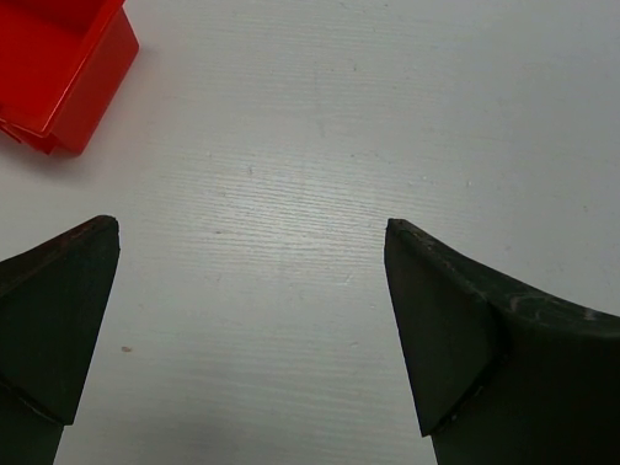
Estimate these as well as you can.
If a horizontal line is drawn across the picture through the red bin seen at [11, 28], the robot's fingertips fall below it.
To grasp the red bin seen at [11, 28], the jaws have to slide left.
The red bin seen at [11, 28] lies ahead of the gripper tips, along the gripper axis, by 26 centimetres.
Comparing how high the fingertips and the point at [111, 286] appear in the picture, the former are higher.
